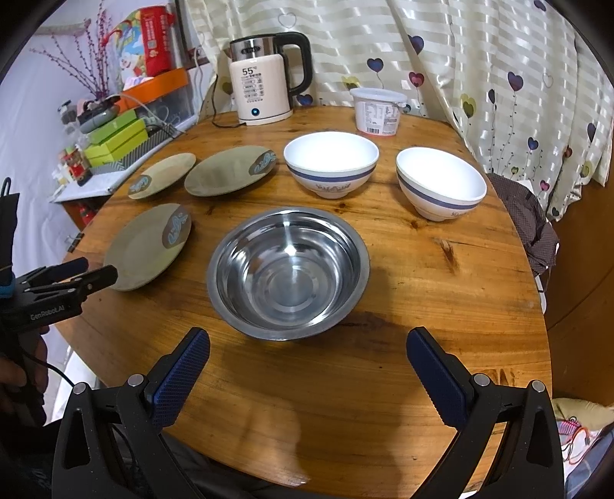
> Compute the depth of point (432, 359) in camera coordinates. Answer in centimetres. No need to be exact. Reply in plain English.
Point (432, 359) has a depth from the camera of 8 cm.
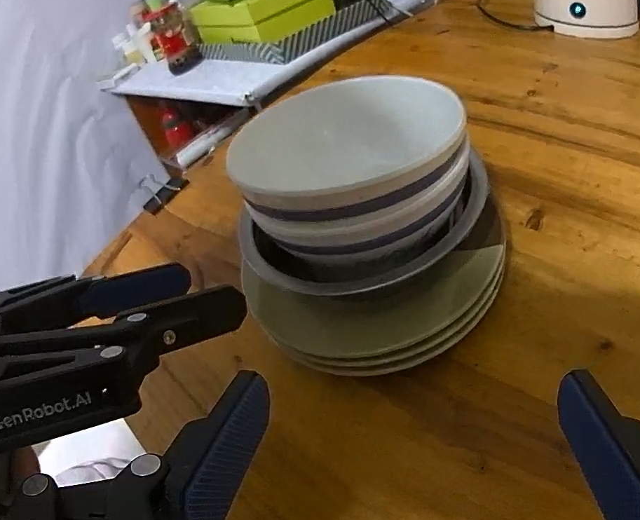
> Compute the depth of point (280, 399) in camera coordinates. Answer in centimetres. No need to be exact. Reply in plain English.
Point (280, 399) has a depth from the camera of 22 cm.
